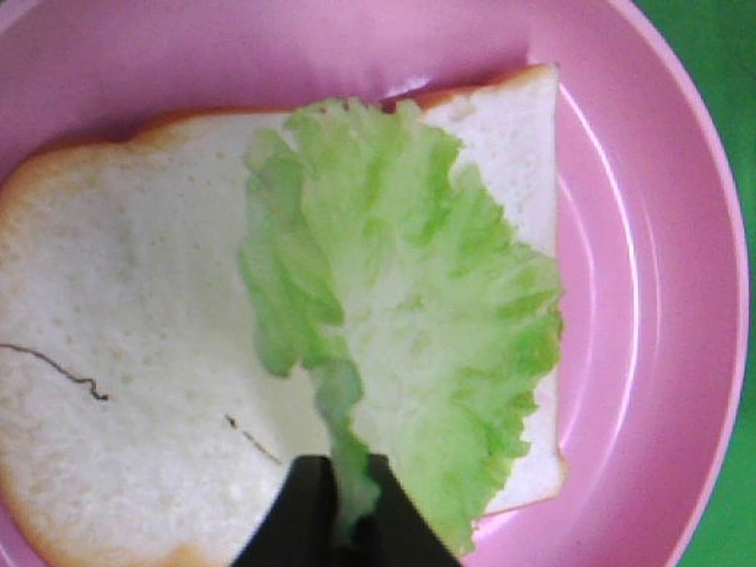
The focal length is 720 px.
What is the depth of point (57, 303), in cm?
13.6
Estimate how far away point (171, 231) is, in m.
0.140
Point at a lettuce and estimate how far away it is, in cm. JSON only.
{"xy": [430, 343], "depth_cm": 16.0}
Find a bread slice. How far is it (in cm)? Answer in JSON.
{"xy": [142, 438], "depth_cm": 14.7}
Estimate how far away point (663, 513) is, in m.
0.203
